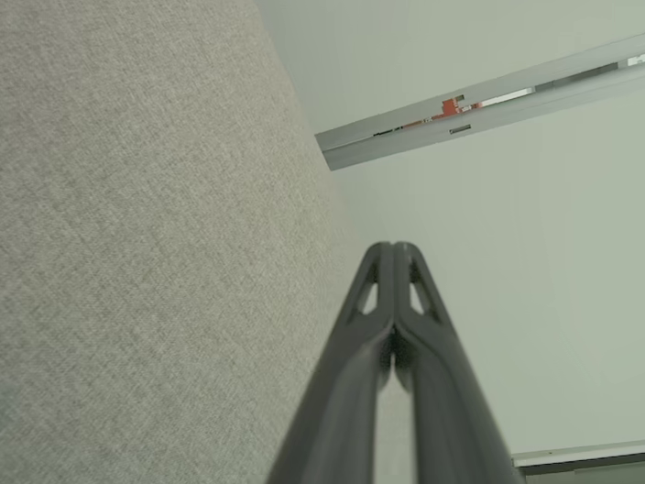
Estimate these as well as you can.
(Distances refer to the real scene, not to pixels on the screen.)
Straight-line distance, the spot at pixel x=39, y=39 to the spot at pixel x=390, y=102? Answer: 58.8 cm
How far is the spot at pixel x=399, y=159 located from the spot at pixel x=582, y=253? Answer: 38.5 cm
Looking at this photo, what's the depth of the spot at pixel x=579, y=243? Answer: 76.9 cm
